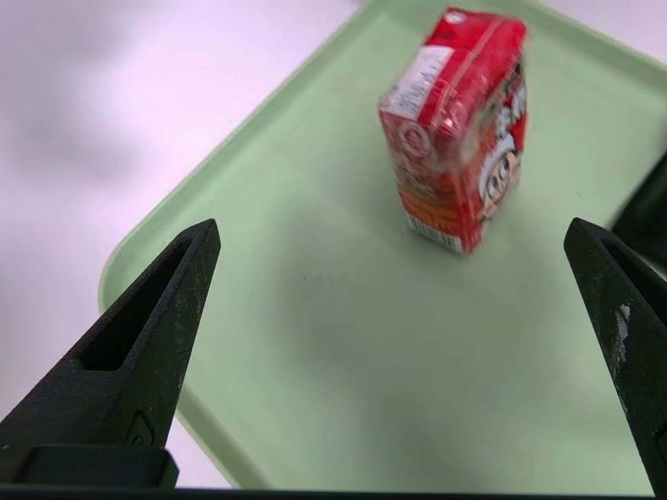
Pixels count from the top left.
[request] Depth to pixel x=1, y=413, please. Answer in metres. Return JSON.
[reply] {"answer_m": 0.232}
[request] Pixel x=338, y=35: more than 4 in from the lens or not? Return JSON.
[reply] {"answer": true}
